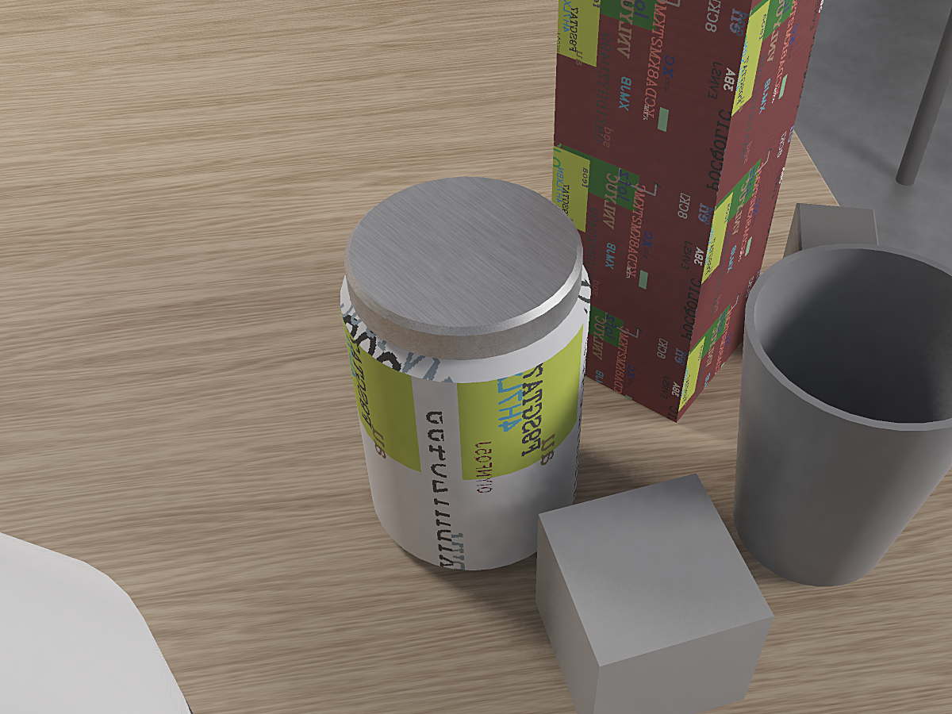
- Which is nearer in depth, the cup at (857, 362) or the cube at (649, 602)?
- the cube
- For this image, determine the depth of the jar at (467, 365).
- 13.2 in
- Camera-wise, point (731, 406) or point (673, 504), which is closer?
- point (673, 504)
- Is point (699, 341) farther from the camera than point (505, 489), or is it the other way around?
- point (699, 341)
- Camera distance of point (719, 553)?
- 14.0 in
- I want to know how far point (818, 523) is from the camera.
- 14.8 in
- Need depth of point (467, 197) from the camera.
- 14.5 in
